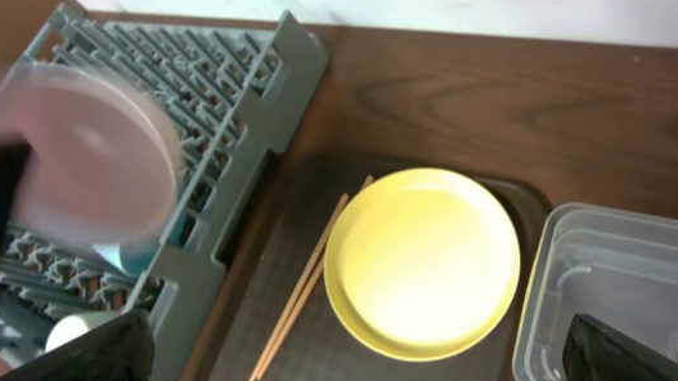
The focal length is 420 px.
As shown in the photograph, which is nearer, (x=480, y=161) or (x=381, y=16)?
(x=480, y=161)

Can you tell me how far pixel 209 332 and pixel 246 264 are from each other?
83 millimetres

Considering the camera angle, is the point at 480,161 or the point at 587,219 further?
the point at 480,161

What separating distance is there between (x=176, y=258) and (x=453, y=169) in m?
0.298

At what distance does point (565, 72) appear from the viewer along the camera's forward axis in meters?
0.437

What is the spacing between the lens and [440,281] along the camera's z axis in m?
0.392

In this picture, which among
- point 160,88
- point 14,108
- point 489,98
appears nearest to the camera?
point 14,108

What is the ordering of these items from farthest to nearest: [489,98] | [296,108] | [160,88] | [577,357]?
[160,88]
[296,108]
[489,98]
[577,357]

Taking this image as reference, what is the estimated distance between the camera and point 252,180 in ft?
1.628

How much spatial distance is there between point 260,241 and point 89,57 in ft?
1.715

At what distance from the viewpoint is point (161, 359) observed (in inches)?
16.87

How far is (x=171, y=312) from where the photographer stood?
0.428 m

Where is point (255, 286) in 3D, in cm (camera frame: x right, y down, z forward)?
(-9.2, 10.6, 46.2)

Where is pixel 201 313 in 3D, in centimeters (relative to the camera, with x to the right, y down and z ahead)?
(-15.1, 13.5, 46.1)

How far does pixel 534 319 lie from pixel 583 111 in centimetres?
21.8

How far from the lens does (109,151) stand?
11.11 inches

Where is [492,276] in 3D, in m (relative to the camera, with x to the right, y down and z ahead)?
(0.140, 0.078, 0.375)

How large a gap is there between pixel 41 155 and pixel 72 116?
32 millimetres

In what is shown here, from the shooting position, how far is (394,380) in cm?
37.0

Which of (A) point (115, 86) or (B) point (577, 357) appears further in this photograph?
(A) point (115, 86)

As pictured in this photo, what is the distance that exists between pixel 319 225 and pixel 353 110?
0.154 m

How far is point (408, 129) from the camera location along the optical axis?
1.568 ft

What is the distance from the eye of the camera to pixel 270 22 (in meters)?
0.650
